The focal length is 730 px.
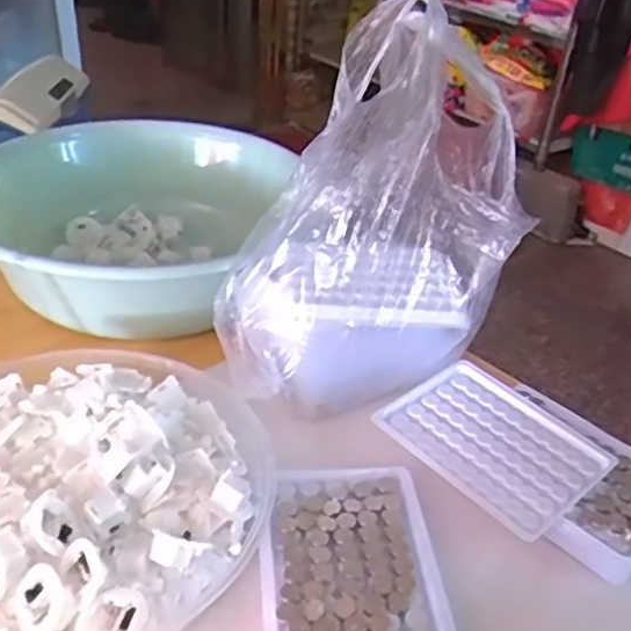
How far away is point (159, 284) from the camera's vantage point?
52.8cm

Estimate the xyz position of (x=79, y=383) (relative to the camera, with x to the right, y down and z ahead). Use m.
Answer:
(-0.151, 0.043, 0.473)

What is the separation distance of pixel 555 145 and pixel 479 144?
2.16 meters

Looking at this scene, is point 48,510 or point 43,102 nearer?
point 48,510

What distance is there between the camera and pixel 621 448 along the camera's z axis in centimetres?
47.5

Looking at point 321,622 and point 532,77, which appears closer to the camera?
point 321,622

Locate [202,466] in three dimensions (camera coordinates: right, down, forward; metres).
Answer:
(-0.066, 0.089, 0.433)

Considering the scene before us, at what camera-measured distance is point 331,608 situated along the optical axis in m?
0.38

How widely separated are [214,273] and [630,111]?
7.132 feet

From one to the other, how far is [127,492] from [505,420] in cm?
24.4

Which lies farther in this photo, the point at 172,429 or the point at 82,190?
the point at 82,190

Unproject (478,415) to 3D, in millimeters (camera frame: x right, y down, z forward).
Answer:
(109, 67, 487)

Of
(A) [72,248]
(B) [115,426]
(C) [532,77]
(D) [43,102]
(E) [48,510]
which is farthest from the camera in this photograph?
(C) [532,77]

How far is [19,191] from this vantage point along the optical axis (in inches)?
24.76

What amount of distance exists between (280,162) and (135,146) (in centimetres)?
14.4

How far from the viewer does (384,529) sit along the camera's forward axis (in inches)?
16.68

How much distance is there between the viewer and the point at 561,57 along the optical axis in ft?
7.99

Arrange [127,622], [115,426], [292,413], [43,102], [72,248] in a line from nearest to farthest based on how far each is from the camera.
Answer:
[127,622], [115,426], [292,413], [72,248], [43,102]

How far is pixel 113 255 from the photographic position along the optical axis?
0.68m

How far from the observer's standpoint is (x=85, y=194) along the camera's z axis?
2.370ft

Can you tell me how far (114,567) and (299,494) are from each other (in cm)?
11.6

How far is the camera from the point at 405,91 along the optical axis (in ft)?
1.37

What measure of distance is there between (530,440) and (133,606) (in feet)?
0.85
